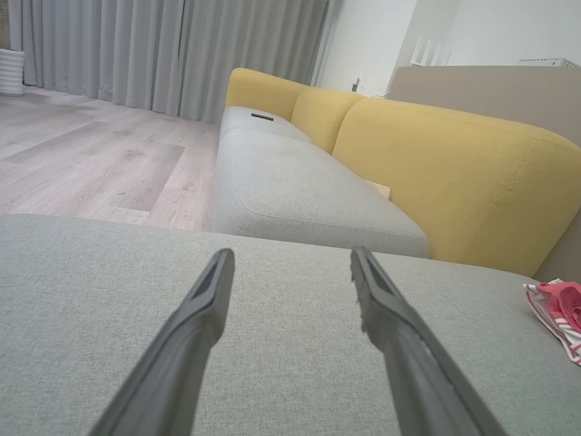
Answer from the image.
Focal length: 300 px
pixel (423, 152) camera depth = 38.3 inches.
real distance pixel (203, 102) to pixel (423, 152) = 121.8 inches.
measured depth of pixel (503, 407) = 10.3 inches.
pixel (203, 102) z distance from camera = 136.5 inches.
